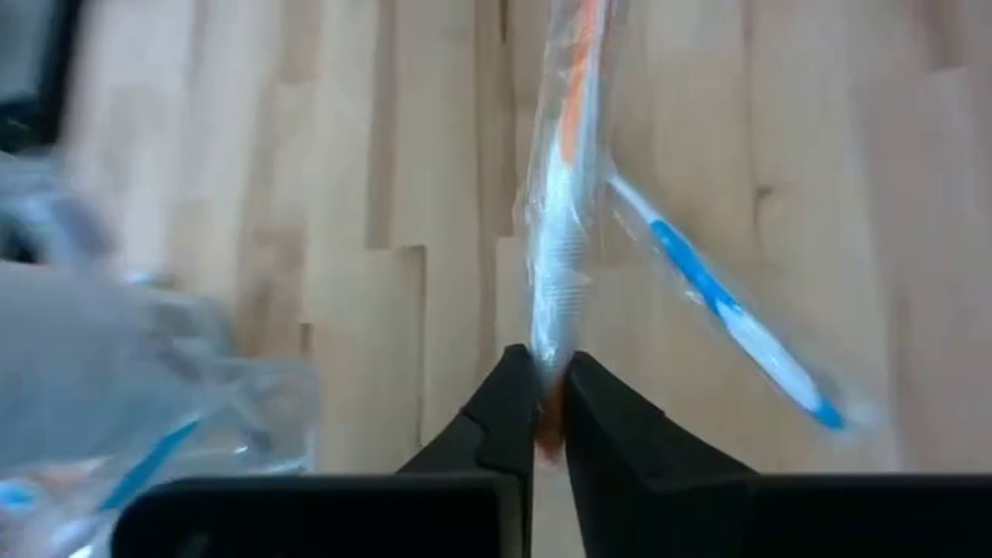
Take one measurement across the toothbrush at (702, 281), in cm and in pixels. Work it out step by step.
True span ~ 15.8 cm
Edge pixels: (606, 176), (838, 430)
Apparent span = sqrt((838 - 606)**2 + (430 - 176)**2) = 344 px
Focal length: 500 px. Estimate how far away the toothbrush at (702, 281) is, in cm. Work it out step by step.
Depth = focal length * true span / apparent span = 500 * 15.8 / 344 = 23.0 cm
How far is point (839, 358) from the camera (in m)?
0.22
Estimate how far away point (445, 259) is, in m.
0.29
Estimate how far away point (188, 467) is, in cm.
27.7
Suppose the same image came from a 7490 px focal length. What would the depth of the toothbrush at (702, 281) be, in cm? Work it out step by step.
Depth = focal length * true span / apparent span = 7490 * 15.8 / 344 = 344.0 cm
